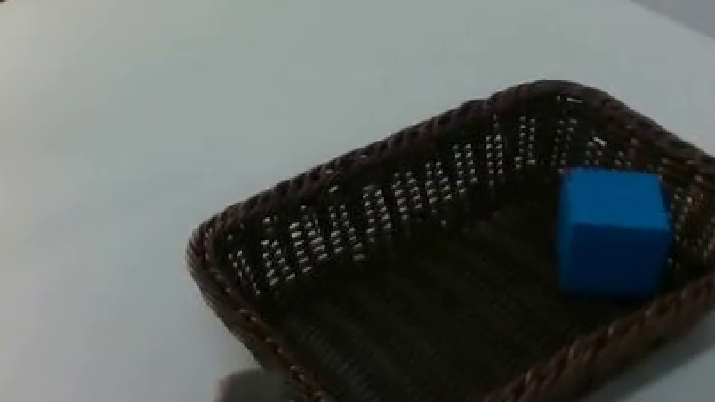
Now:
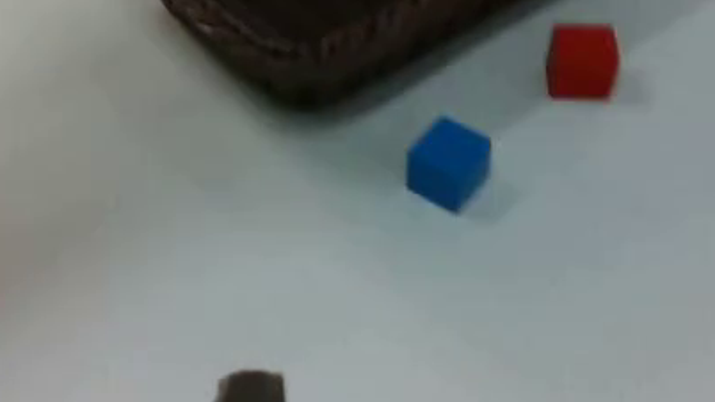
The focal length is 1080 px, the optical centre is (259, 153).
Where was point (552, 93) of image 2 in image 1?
out of view
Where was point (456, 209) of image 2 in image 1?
out of view
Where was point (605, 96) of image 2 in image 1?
out of view
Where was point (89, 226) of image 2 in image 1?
out of view
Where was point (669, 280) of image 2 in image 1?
out of view
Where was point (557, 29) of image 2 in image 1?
out of view
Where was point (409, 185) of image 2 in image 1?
out of view
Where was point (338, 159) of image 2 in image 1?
out of view
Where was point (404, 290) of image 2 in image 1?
out of view
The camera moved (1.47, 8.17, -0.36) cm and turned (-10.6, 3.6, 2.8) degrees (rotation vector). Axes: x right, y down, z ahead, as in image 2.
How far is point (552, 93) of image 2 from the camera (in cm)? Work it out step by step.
Match in image 1: out of view, so can't triangulate
Depth by eye ≈ 55.3 cm
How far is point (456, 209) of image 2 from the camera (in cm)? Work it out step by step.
Match in image 1: out of view, so can't triangulate
Depth by eye ≈ 50.1 cm
